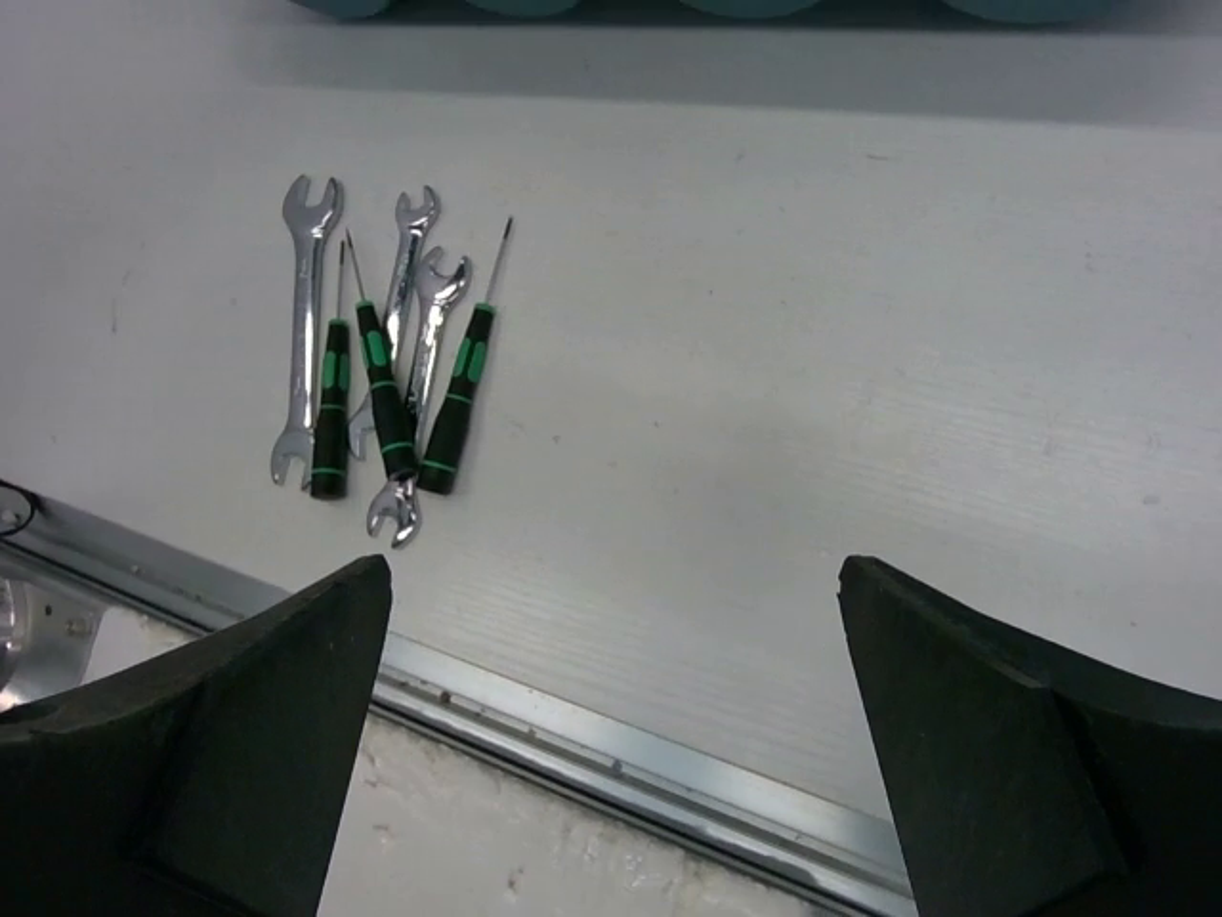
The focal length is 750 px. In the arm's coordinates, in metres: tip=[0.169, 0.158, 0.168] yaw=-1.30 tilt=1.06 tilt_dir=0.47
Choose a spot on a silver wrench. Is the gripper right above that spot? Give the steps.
Silver wrench: at (312, 224)
Where the gripper would land: (757, 593)
Offset right in the picture ≈ -0.240 m
Offset up in the picture ≈ 0.209 m
Picture right, in the arm's axes = (cos(yaw), sin(yaw)) = (cos(-1.30), sin(-1.30)) = (0.267, -0.964)
Picture up, in the arm's axes = (-sin(yaw), cos(yaw)) = (0.964, 0.267)
Move = offset right * picture right + offset up * picture up = -0.240 * (0.267, -0.964) + 0.209 * (0.964, 0.267) = (0.137, 0.287) m
Goal = tip + move = (0.169, 0.158) + (0.137, 0.287) = (0.306, 0.445) m
Distance to move = sqrt(0.137^2 + 0.287^2) = 0.318 m
Lined up (within 0.02 m)? 0.318 >= 0.02, so no
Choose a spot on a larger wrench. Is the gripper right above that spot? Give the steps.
Larger wrench: at (440, 291)
Where the gripper would land: (757, 593)
Offset right in the picture ≈ -0.157 m
Offset up in the picture ≈ 0.158 m
Picture right, in the arm's axes = (cos(yaw), sin(yaw)) = (cos(-1.30), sin(-1.30)) = (0.267, -0.964)
Picture up, in the arm's axes = (-sin(yaw), cos(yaw)) = (0.964, 0.267)
Move = offset right * picture right + offset up * picture up = -0.157 * (0.267, -0.964) + 0.158 * (0.964, 0.267) = (0.110, 0.194) m
Goal = tip + move = (0.169, 0.158) + (0.110, 0.194) = (0.279, 0.352) m
Distance to move = sqrt(0.110^2 + 0.194^2) = 0.223 m
Lined up (within 0.02 m)? 0.223 >= 0.02, so no
